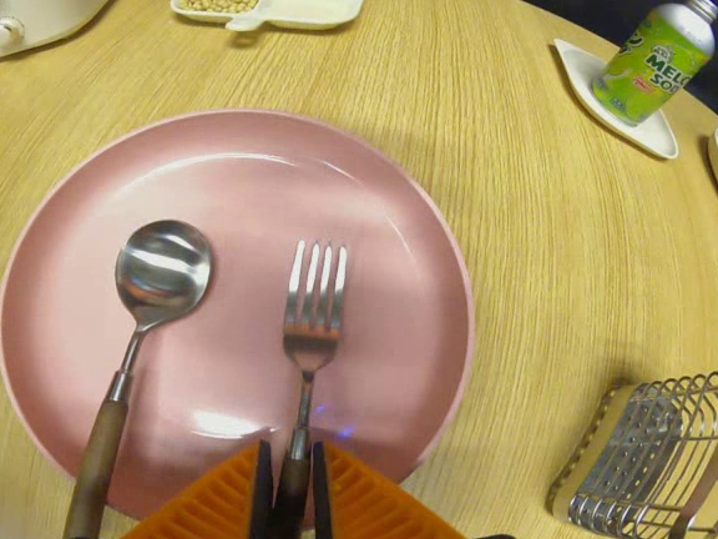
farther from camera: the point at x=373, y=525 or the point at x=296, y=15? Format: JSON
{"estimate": "point at x=296, y=15"}
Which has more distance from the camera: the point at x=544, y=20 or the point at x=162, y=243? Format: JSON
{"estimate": "point at x=544, y=20"}
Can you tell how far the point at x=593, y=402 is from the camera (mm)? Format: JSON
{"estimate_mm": 195}
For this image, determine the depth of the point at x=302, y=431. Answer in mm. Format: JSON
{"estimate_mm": 145}
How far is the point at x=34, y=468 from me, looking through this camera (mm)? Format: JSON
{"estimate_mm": 127}
